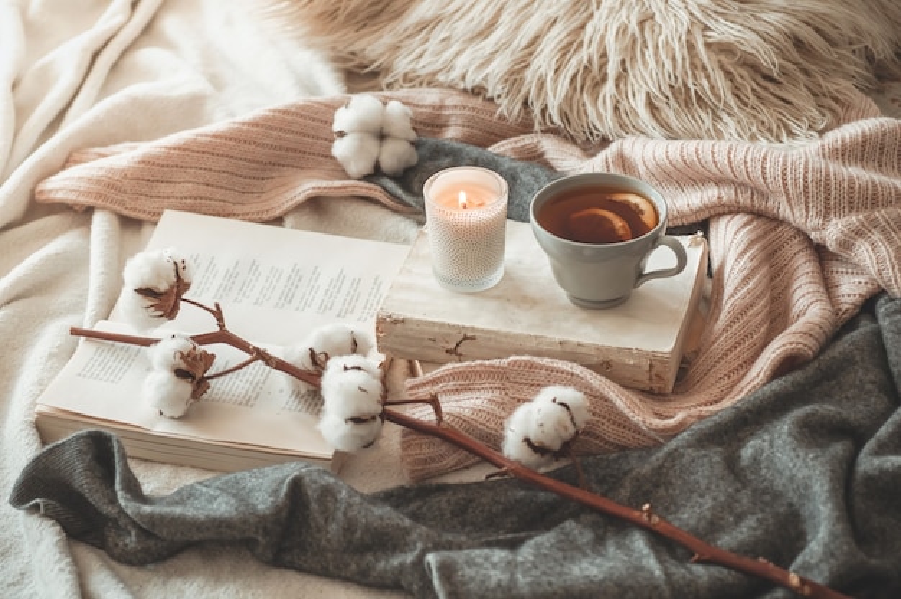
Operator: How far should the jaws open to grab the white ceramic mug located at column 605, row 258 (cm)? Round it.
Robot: 10 cm
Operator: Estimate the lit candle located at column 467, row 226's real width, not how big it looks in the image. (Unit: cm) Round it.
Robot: 5 cm
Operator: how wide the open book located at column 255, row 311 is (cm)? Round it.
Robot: 19 cm
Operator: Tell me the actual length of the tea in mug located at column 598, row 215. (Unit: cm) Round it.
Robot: 8 cm
